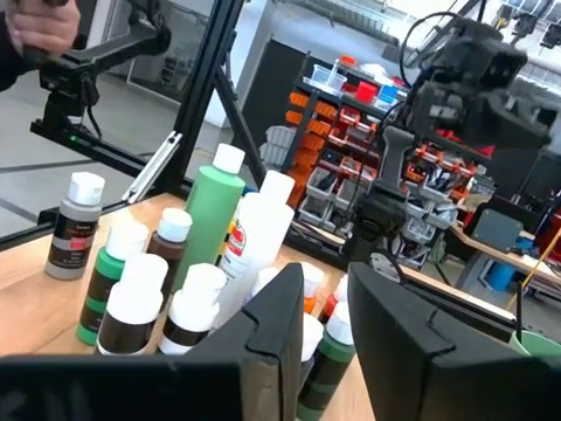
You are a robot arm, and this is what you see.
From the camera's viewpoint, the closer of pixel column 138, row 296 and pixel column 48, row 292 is pixel column 138, row 296.
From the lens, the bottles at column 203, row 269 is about 27.0 cm away.
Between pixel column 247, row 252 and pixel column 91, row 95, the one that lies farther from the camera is pixel column 91, row 95.
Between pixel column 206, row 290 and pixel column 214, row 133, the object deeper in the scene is pixel column 214, row 133.
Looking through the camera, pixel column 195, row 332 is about 26.6 cm away.
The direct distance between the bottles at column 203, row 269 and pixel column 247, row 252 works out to 8.5 cm.
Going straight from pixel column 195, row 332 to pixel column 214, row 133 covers 454.1 cm.
